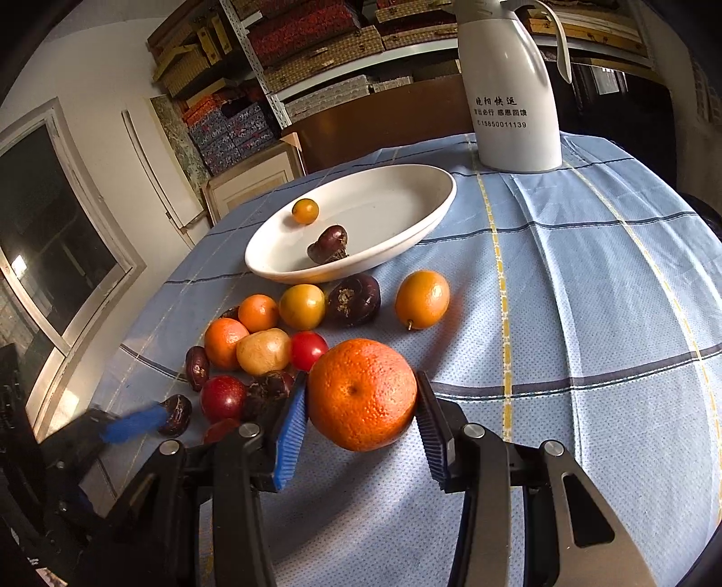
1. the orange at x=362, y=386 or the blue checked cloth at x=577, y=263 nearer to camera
That's the orange.
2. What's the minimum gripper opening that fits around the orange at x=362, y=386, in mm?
It's about 42 mm across.
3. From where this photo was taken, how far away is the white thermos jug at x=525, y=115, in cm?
The white thermos jug at x=525, y=115 sits about 25.1 cm away.
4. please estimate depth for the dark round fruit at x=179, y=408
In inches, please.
It's 7.4 in away.
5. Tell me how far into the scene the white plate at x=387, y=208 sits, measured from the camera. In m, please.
The depth is 0.331 m.
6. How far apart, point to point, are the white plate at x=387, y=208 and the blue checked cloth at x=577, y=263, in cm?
About 23.0 cm.
